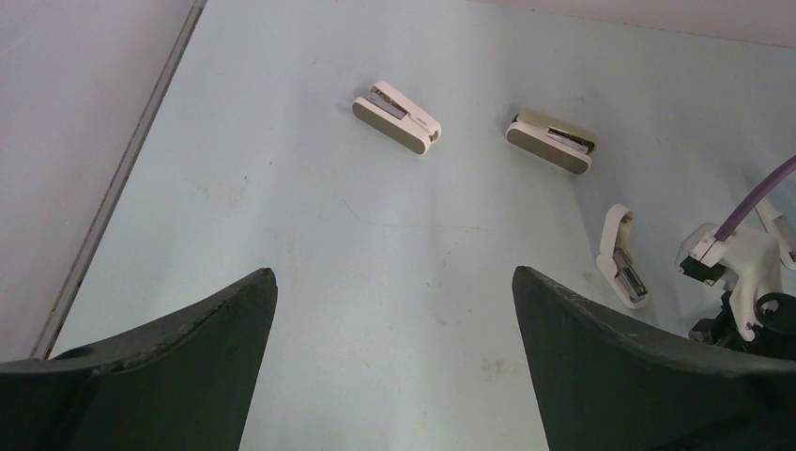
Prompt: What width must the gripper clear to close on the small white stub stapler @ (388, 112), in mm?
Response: About 48 millimeters.

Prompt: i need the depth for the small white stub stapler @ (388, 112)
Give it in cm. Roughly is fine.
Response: About 47 centimeters.

